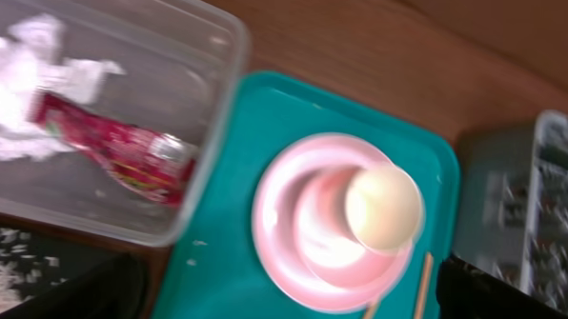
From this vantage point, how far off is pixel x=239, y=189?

It's 0.329 meters away.

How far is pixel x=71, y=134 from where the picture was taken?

The depth is 0.255 meters.

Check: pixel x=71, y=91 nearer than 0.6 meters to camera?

yep

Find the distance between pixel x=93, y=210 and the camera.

About 0.290 meters.

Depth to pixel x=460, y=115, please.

About 0.423 meters.

